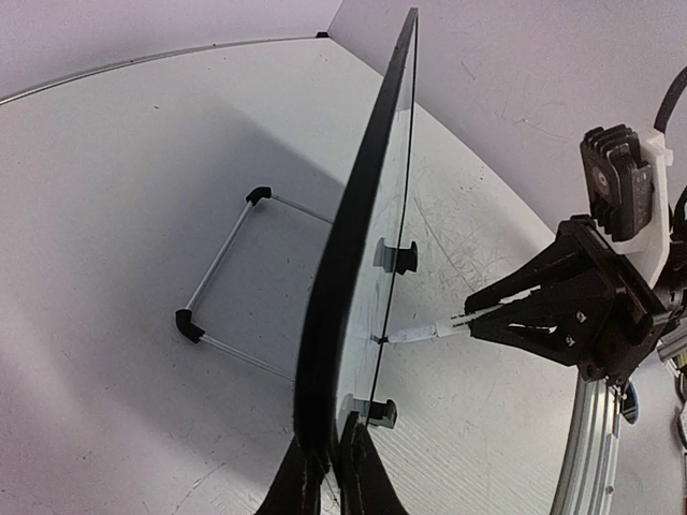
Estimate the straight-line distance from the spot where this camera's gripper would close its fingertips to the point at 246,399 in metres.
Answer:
0.155

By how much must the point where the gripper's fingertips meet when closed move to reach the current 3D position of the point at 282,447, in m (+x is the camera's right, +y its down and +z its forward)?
(-0.035, 0.080, 0.125)

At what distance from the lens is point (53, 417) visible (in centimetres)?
16.1

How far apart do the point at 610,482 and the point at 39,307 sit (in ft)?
2.000

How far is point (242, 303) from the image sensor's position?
270 millimetres

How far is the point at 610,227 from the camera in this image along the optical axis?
150 mm

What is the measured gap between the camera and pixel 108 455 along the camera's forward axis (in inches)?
6.56

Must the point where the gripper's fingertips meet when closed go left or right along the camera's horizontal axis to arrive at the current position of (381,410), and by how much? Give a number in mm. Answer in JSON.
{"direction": "right", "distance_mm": 33}

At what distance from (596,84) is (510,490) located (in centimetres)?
62.9

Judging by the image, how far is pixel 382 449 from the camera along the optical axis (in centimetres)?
24.7

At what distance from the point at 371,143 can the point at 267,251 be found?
240mm

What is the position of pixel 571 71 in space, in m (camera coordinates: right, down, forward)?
(0.416, -0.314, 0.493)

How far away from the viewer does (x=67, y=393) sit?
174 millimetres

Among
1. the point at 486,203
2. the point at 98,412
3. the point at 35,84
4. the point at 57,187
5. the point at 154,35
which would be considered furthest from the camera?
the point at 486,203

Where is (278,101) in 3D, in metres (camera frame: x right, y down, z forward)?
(-0.073, -0.196, 0.450)

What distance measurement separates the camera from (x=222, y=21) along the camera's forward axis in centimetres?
48.4

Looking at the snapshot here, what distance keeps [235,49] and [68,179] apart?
0.351 metres

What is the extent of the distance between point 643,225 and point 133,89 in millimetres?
471

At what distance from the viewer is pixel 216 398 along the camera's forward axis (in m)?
0.220

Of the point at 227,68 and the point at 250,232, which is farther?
the point at 227,68

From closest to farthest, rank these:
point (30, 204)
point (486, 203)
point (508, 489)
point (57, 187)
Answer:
point (30, 204) → point (57, 187) → point (508, 489) → point (486, 203)

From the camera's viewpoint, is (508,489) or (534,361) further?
(534,361)

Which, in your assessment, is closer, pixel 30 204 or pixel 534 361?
pixel 30 204

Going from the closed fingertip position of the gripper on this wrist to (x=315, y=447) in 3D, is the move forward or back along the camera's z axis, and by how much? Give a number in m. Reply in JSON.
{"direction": "back", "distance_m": 0.033}

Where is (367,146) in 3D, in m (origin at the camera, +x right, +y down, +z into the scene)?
(0.007, -0.023, 0.077)

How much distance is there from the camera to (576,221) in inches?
7.97

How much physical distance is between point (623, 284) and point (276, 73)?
1.645 ft
